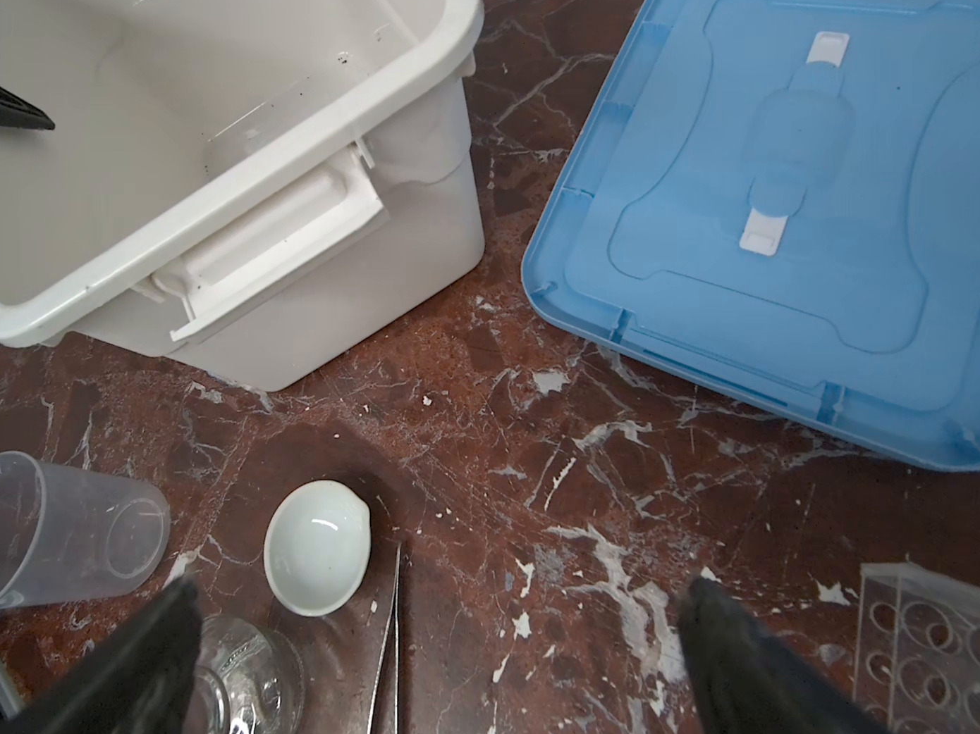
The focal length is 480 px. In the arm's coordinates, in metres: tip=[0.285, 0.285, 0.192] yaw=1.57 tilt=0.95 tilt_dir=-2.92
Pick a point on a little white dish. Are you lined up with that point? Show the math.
Little white dish: at (317, 542)
Spot straight below the gripper: (532, 583)
Offset right in the picture ≈ -0.121 m
Offset up in the picture ≈ 0.020 m
Picture right, in the arm's axes = (cos(yaw), sin(yaw)) = (cos(1.57), sin(1.57)) = (0.001, 1.000)
Picture up, in the arm's axes = (-sin(yaw), cos(yaw)) = (-1.000, 0.001)
Move = offset right × picture right + offset up × picture up = -0.121 × (0.001, 1.000) + 0.020 × (-1.000, 0.001) = (-0.020, -0.121) m
Target = tip + move = (0.285, 0.285) + (-0.020, -0.121) = (0.265, 0.164) m
Length of the move = √((-0.020)² + (-0.121)²) = 0.123 m
Lined up (within 0.02 m)? 0.123 ≥ 0.02, so no
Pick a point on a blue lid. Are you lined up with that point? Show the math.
Blue lid: at (815, 222)
Spot straight below the gripper: (532, 583)
Offset right in the picture ≈ 0.180 m
Offset up in the picture ≈ 0.174 m
Picture right, in the arm's axes = (cos(yaw), sin(yaw)) = (cos(1.57), sin(1.57)) = (0.001, 1.000)
Picture up, in the arm's axes = (-sin(yaw), cos(yaw)) = (-1.000, 0.001)
Move = offset right × picture right + offset up × picture up = 0.180 × (0.001, 1.000) + 0.174 × (-1.000, 0.001) = (-0.174, 0.180) m
Target = tip + move = (0.285, 0.285) + (-0.174, 0.180) = (0.111, 0.465) m
Length of the move = √((-0.174)² + 0.180²) = 0.250 m
Lined up (within 0.02 m)? 0.250 ≥ 0.02, so no
